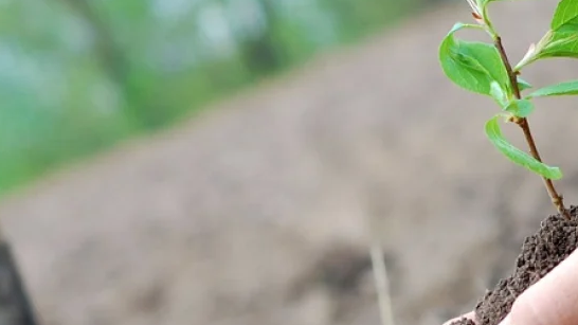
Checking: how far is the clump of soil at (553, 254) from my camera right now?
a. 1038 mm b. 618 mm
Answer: b. 618 mm
